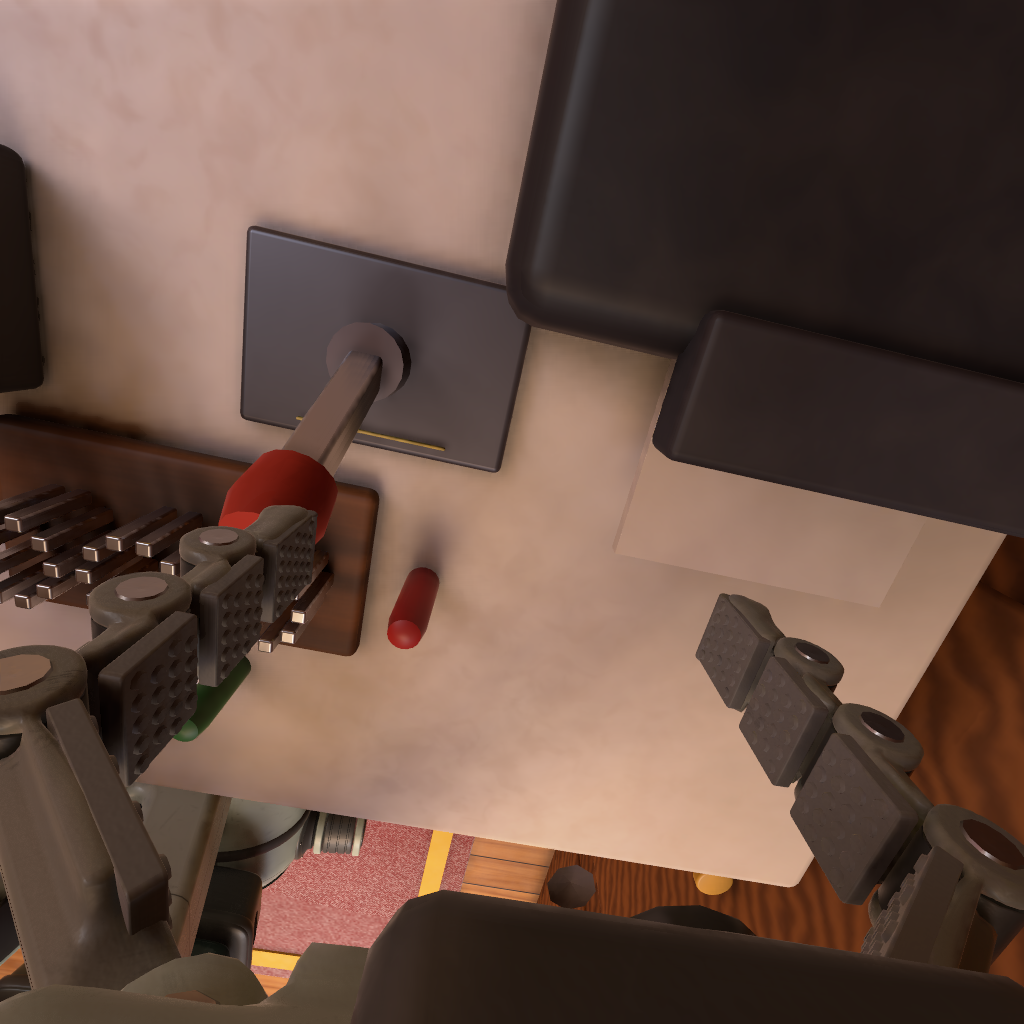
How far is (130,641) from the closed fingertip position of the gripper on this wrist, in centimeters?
9.1

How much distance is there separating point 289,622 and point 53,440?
0.654 feet

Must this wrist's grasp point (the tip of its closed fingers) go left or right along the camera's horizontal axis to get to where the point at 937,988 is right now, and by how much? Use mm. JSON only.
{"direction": "right", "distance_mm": 17}

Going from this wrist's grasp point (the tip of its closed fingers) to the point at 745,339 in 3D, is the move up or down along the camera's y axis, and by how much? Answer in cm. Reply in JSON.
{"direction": "up", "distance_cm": 8.7}

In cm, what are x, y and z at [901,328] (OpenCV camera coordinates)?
(15.3, -7.2, 19.9)

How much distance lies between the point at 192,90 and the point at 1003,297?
413 millimetres

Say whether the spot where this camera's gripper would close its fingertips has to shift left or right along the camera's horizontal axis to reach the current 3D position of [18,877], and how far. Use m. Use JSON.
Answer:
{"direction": "left", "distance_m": 0.053}

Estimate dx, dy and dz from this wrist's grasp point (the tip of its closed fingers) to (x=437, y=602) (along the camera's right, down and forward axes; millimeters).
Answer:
(-60, 50, 253)

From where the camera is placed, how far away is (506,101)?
0.290 m

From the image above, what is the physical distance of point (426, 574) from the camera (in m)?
0.381

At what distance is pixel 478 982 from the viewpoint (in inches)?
0.72

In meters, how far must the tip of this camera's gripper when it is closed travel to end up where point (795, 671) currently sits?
0.073

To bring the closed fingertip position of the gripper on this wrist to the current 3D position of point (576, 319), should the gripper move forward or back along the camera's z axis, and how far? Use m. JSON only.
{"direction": "forward", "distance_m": 0.057}

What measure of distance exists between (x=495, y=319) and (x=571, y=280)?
0.132 meters

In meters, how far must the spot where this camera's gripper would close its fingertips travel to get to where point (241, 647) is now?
0.071

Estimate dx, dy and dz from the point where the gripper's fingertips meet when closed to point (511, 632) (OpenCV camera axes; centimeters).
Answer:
(-0.2, 7.6, 26.2)

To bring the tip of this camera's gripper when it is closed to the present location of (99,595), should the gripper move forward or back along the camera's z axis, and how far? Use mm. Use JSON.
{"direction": "back", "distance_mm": 61}

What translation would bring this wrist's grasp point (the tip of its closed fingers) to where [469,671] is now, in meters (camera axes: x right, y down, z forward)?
(-0.037, 0.111, 0.275)

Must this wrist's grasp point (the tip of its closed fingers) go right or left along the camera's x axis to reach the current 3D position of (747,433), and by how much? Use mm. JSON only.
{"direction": "right", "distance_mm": 93}

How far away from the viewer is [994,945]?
71 mm
